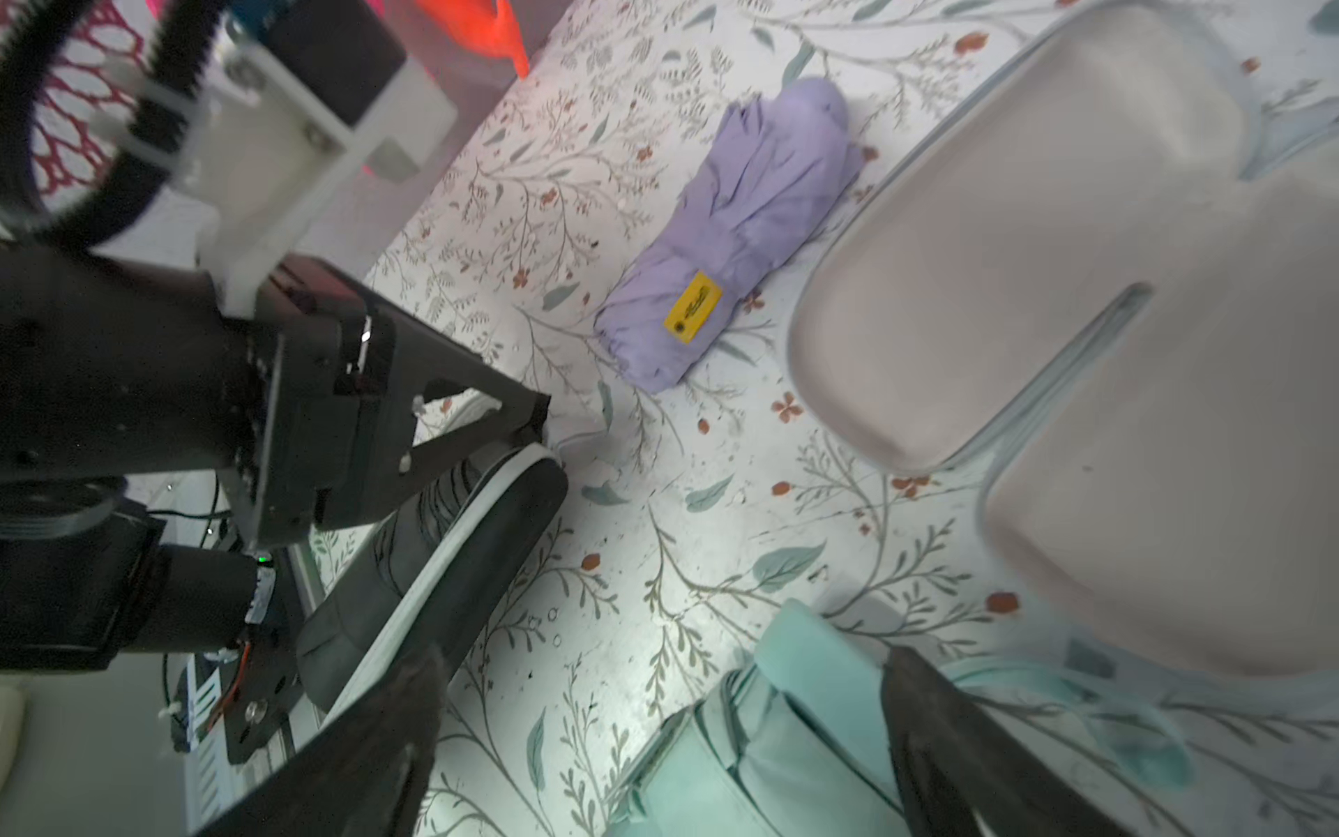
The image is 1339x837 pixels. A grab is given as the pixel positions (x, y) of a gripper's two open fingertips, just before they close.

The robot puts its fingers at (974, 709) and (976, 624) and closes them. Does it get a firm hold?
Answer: Yes

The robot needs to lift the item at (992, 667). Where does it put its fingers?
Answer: [[981, 628], [998, 716]]

